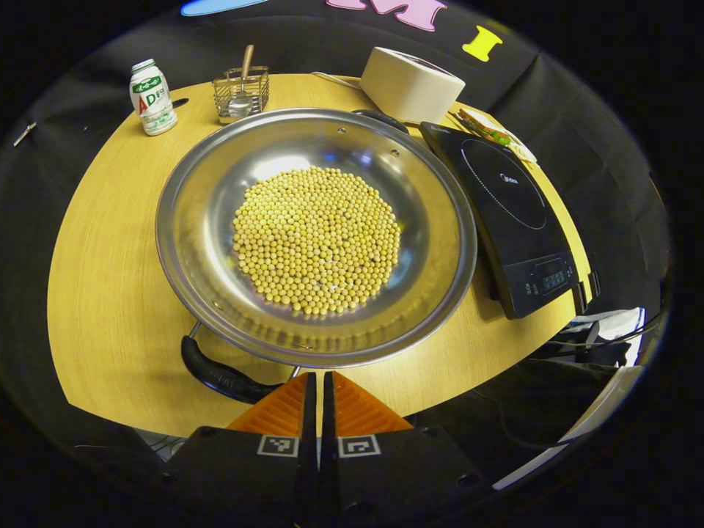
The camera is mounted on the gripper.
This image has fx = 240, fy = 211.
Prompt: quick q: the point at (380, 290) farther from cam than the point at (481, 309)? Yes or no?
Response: No.

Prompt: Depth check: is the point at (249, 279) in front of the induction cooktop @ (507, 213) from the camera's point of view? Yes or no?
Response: Yes.

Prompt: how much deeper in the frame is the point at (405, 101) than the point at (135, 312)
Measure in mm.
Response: 155 millimeters.

